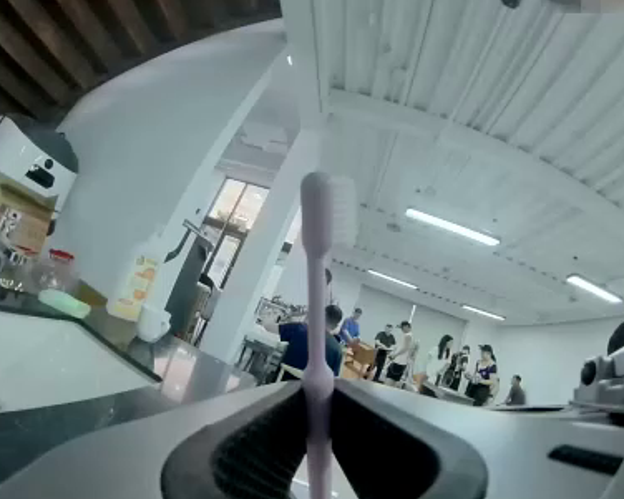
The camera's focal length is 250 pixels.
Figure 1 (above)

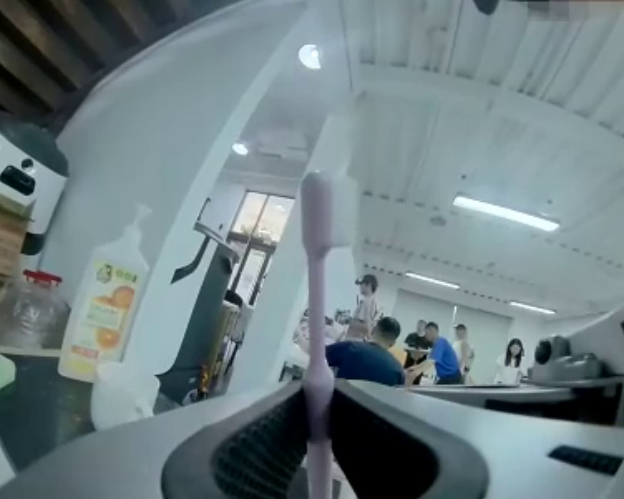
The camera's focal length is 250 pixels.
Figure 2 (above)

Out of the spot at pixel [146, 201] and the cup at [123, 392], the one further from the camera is the spot at pixel [146, 201].
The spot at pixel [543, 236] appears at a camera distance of 2.54 m.
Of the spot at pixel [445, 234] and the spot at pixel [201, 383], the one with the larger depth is the spot at pixel [445, 234].
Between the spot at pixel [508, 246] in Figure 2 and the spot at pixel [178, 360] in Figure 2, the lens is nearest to the spot at pixel [178, 360] in Figure 2.
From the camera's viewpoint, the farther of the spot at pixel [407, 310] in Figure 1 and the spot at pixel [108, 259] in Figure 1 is the spot at pixel [407, 310] in Figure 1.
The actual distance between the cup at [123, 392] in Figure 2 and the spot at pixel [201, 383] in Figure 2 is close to 1.37 m.
